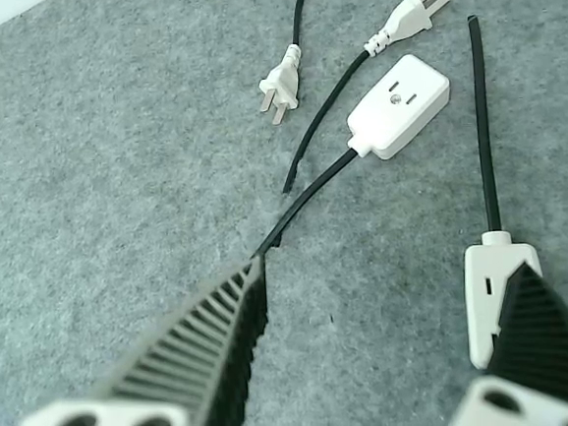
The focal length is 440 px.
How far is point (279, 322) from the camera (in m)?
0.224
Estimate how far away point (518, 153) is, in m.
0.221
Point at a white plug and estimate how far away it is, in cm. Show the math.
Location: (411, 93)
Endpoints: (357, 150), (434, 70)
Apparent span = √((434 - 357)² + (150 - 70)²) = 111 px
Physical span ≈ 5.7 cm
Depth = focal length × physical span / apparent span = 440 × 5.7 / 111 = 22.6 cm
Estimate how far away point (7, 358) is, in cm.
26.2
